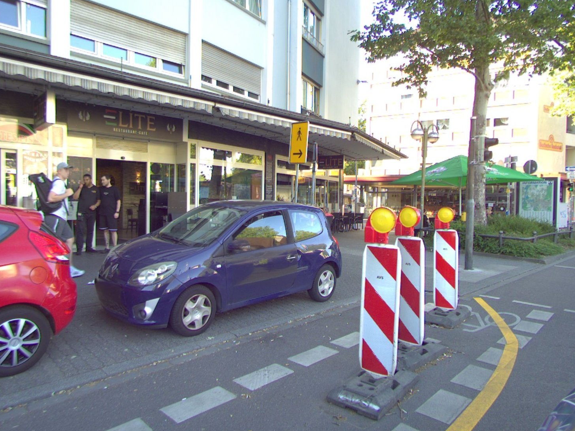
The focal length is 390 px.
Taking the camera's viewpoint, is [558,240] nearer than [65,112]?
No

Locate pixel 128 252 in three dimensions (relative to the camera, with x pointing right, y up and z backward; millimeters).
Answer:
(-1882, -428, -4511)

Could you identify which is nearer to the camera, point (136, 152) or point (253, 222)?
point (253, 222)

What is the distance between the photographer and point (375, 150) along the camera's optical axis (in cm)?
1898

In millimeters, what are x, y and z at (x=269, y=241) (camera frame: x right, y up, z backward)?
(-268, -370, -5733)

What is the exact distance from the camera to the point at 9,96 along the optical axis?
7655mm

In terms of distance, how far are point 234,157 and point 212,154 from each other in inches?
27.0

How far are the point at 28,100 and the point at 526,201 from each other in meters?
17.5

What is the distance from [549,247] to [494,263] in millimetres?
2710

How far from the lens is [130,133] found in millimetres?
9561

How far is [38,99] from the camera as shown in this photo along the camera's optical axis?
7.59 m

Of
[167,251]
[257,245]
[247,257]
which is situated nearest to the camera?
[167,251]

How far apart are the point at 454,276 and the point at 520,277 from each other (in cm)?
137

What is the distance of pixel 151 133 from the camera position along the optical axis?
9.93 meters

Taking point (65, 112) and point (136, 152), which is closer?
point (65, 112)

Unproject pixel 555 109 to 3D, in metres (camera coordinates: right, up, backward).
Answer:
(17.08, 6.59, -26.20)

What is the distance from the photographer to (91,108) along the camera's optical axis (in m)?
8.85

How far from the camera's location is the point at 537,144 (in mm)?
30089

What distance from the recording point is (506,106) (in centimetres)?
3088

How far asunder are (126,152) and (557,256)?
465 inches

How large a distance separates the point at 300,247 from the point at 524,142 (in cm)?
3090

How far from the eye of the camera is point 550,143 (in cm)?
3105

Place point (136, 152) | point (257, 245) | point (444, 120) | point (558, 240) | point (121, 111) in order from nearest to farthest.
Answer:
1. point (257, 245)
2. point (121, 111)
3. point (136, 152)
4. point (558, 240)
5. point (444, 120)
